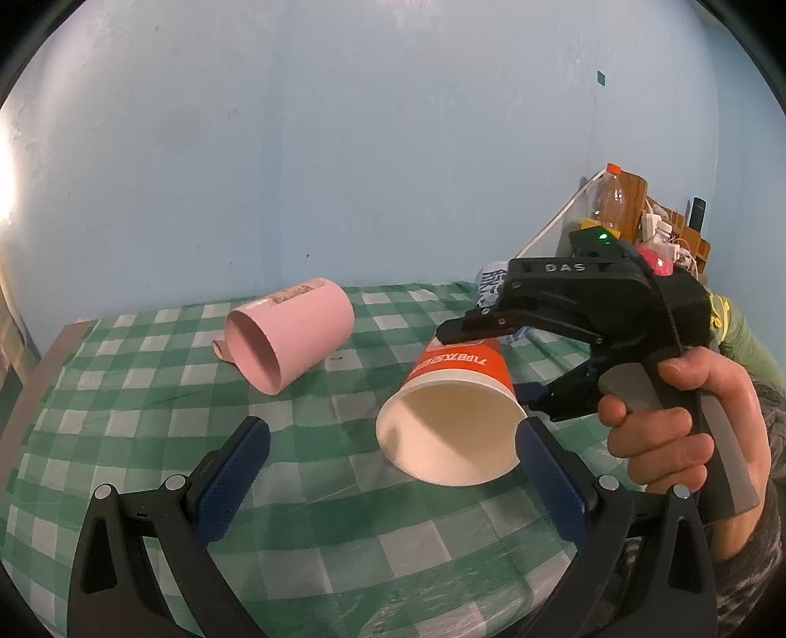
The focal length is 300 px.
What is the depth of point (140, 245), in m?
0.27
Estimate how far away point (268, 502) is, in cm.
15.0
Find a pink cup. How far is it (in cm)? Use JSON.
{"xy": [290, 338], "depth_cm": 20.6}
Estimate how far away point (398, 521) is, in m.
0.15
